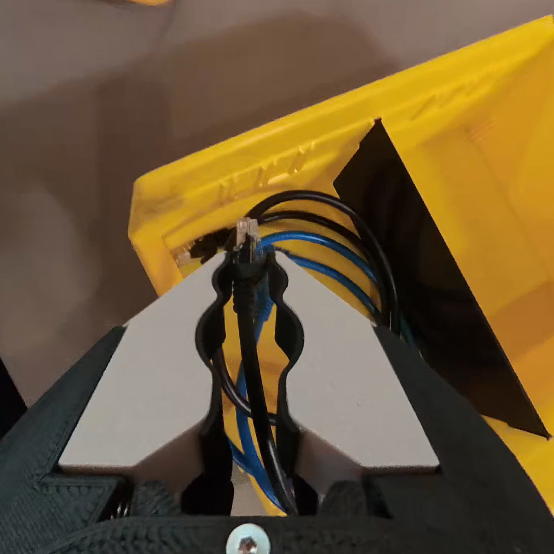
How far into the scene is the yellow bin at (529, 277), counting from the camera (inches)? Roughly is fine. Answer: Roughly 12in
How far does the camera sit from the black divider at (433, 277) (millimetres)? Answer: Roughly 232mm
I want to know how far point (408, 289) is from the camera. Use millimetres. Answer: Roughly 261mm
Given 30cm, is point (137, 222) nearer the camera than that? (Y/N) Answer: Y
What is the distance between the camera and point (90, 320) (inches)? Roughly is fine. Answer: Roughly 9in
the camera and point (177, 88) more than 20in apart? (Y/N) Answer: N
